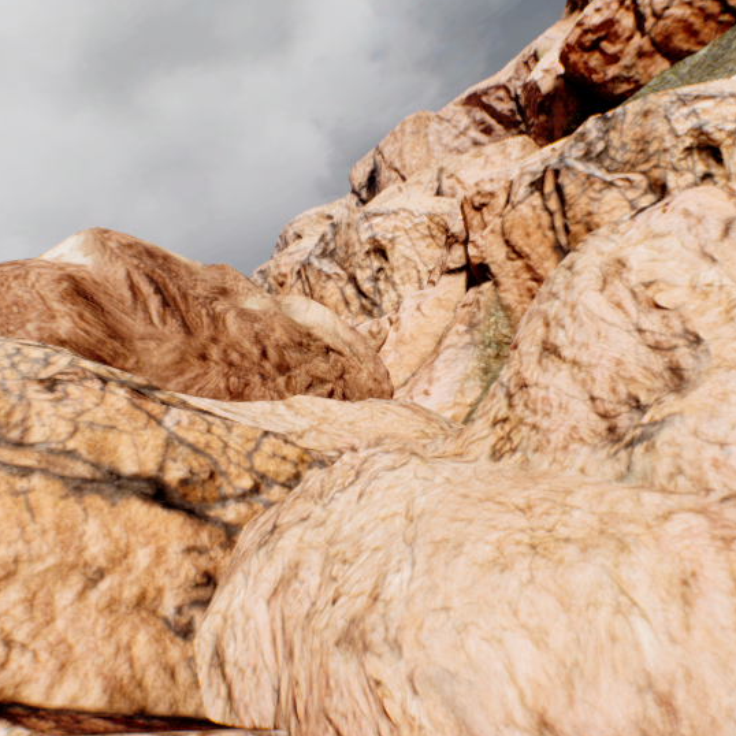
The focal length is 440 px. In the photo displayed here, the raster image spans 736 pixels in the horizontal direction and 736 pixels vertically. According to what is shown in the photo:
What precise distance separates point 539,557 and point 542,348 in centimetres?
317

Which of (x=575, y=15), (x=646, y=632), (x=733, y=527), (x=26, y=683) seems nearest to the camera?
(x=646, y=632)

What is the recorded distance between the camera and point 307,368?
1703 centimetres

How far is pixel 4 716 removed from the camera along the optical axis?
4398mm

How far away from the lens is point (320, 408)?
15.4 metres

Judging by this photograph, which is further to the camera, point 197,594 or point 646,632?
point 197,594

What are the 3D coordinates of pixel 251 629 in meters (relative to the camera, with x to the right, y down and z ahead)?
(-1.38, 3.11, 5.49)

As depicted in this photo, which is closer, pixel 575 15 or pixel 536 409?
pixel 536 409

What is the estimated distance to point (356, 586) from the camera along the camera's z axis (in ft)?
14.9

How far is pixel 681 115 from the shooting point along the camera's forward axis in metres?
16.8

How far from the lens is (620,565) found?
323 centimetres

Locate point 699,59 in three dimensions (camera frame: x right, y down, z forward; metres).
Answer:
(33.56, -31.22, 40.92)

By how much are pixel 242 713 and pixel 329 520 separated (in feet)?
7.26

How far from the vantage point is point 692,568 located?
3007 millimetres

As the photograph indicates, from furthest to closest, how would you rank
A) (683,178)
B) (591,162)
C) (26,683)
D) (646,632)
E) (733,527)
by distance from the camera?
(591,162), (683,178), (26,683), (733,527), (646,632)

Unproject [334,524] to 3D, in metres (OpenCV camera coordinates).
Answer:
(-0.42, 2.03, 5.87)

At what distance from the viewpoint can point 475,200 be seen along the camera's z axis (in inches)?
999

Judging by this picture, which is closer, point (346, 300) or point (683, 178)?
point (683, 178)

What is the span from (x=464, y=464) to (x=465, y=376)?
15814 mm

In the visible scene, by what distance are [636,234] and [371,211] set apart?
37.0 m

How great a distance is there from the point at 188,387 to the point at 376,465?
867cm

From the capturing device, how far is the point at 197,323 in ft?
46.8

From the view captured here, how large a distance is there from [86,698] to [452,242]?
2837 cm
